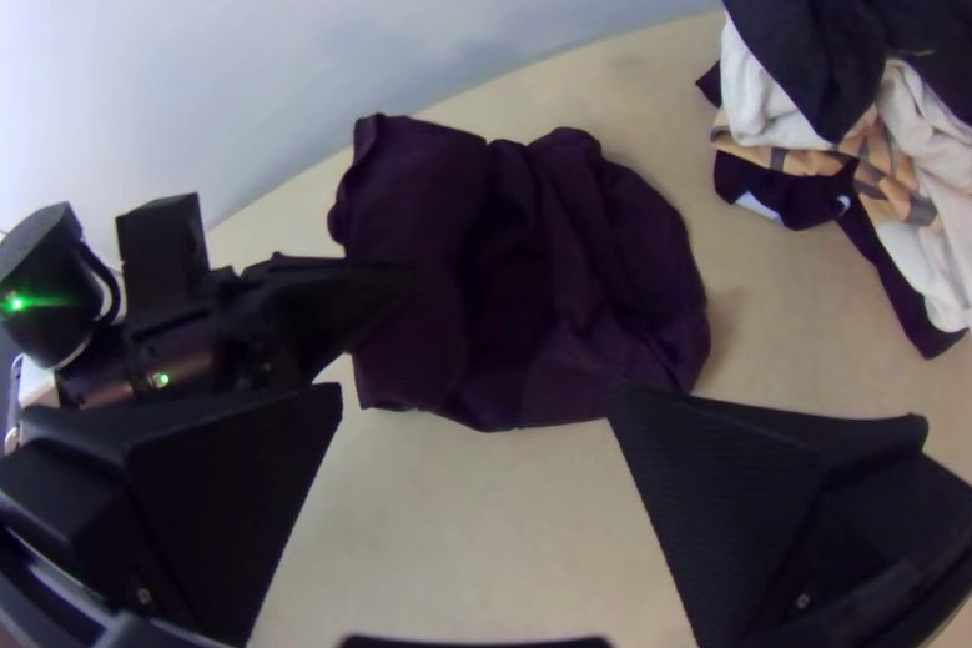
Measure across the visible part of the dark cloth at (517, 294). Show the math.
Physical span ≈ 20.9 cm
Edge pixels: (508, 427), (528, 145)
Span in the image = sqrt((528 - 508)^2 + (427 - 145)^2) = 283 px
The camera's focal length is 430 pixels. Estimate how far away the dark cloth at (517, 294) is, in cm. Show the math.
Distance from the camera = focal length * physical span / span in the image = 430 * 20.9 / 283 = 31.8 cm
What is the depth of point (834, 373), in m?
0.209
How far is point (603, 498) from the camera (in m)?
0.270
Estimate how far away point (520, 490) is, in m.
0.302
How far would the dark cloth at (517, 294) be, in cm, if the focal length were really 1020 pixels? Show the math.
Distance from the camera = focal length * physical span / span in the image = 1020 * 20.9 / 283 = 75.3 cm
